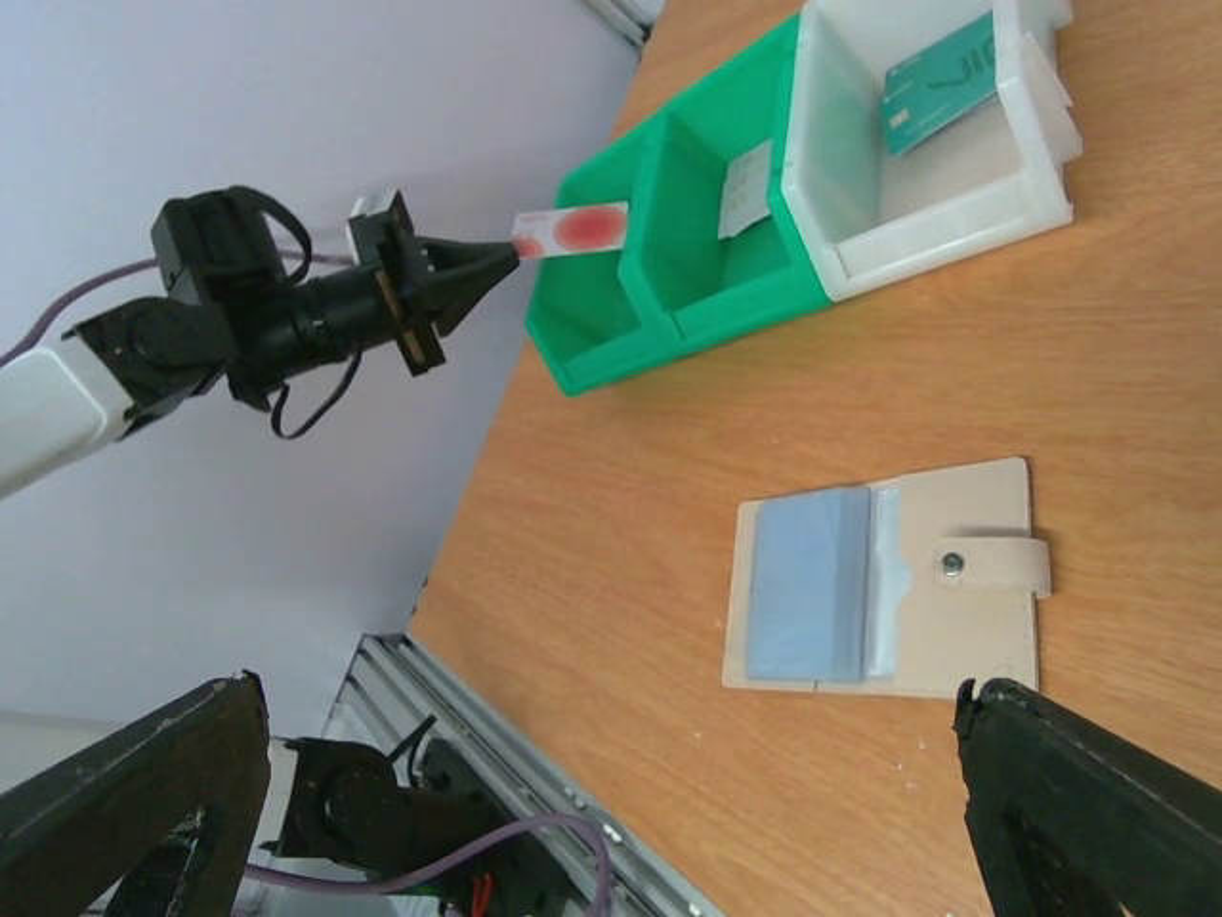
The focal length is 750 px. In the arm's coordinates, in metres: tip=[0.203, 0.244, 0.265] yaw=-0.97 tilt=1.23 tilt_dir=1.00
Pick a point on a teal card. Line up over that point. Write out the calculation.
Teal card: at (944, 81)
Where the gripper would land: (1207, 872)
Offset right in the picture ≈ 0.032 m, ignoring height (the point only appears left of the landing spot because of the viewpoint)
Offset up in the picture ≈ 0.383 m
Picture right, in the arm's axes = (cos(yaw), sin(yaw)) = (cos(-0.97), sin(-0.97)) = (0.565, -0.825)
Picture up, in the arm's axes = (-sin(yaw), cos(yaw)) = (0.825, 0.565)
Move = offset right * picture right + offset up * picture up = 0.032 * (0.565, -0.825) + 0.383 * (0.825, 0.565) = (0.334, 0.190) m
Goal = tip + move = (0.203, 0.244) + (0.334, 0.190) = (0.537, 0.434) m
Distance to move = sqrt(0.334^2 + 0.190^2) = 0.384 m
Already lined up (within 0.02 m)? 0.384 >= 0.02, so no
